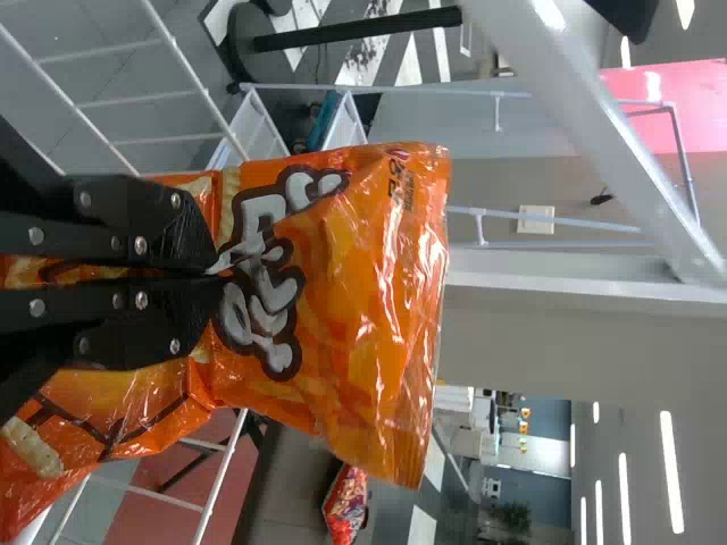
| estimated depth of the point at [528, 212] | 155.1cm |
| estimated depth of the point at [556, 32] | 12.2cm |
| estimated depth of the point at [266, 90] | 201.6cm |
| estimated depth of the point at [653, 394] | 168.1cm |
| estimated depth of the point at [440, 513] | 645.1cm |
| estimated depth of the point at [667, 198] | 15.9cm |
